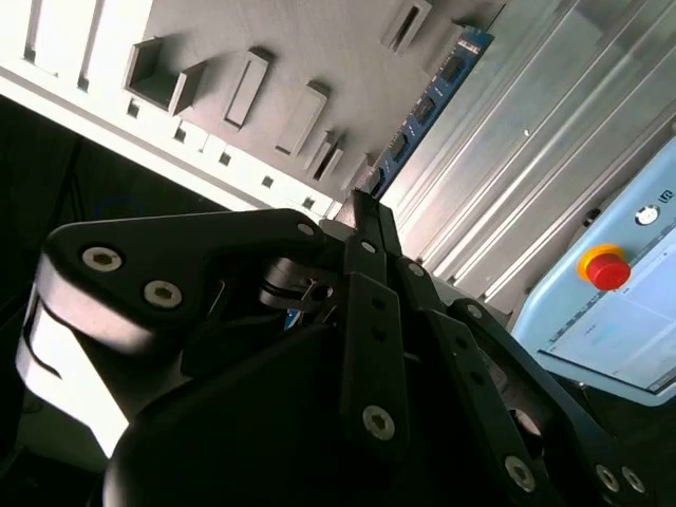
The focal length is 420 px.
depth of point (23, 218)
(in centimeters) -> About 127.7 centimeters.
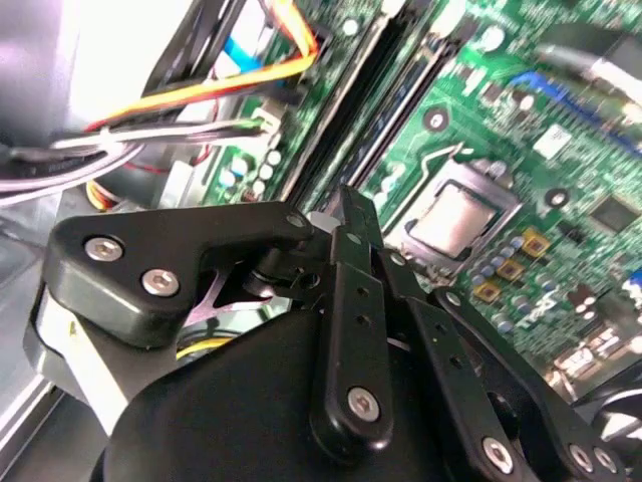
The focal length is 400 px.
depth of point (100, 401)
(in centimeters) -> About 6.9 centimeters.
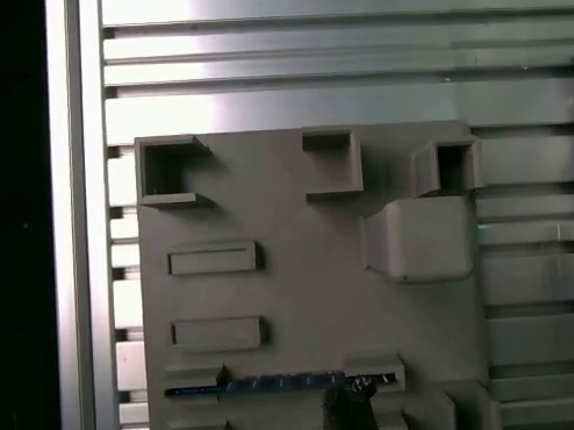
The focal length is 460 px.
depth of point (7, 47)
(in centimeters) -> About 114.0 centimeters.
